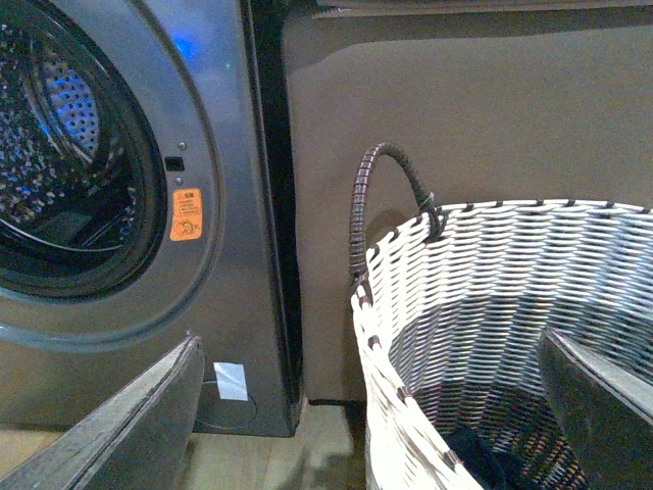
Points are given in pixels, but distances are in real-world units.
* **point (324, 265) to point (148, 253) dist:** 21.1 cm
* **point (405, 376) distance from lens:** 47.4 cm
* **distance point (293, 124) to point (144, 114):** 14.6 cm
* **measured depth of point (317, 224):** 46.8 cm
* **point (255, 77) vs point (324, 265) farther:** point (324, 265)
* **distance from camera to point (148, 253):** 48.3 cm
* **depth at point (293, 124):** 41.3 cm
